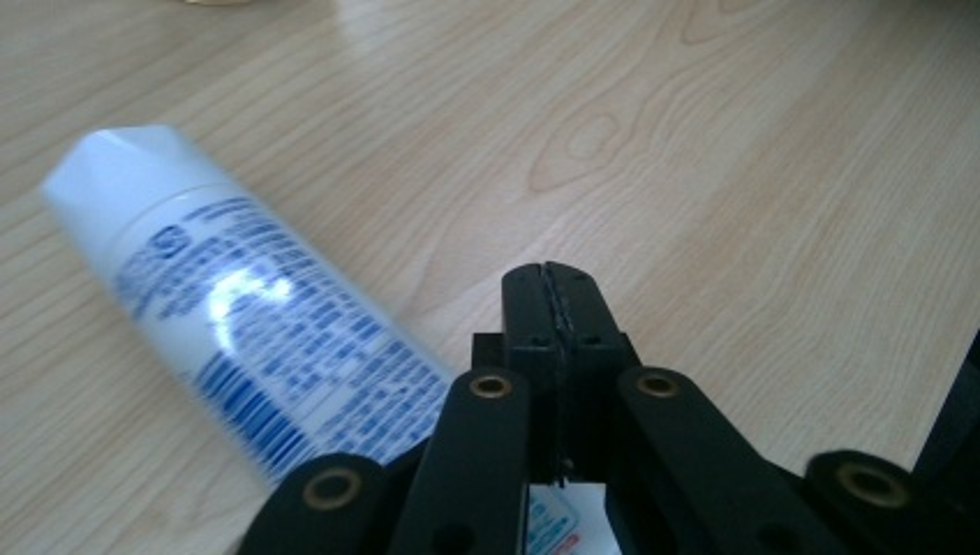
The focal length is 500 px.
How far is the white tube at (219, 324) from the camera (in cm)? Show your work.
Physical span ≈ 3.8 cm
Edge pixels: (175, 373), (299, 238)
Span in the image = √((299 - 175)² + (373 - 238)²) = 183 px
Depth = focal length × physical span / span in the image = 500 × 3.8 / 183 = 10.4 cm
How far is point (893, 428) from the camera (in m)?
0.14
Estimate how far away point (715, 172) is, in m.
0.17
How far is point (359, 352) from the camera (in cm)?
10.4
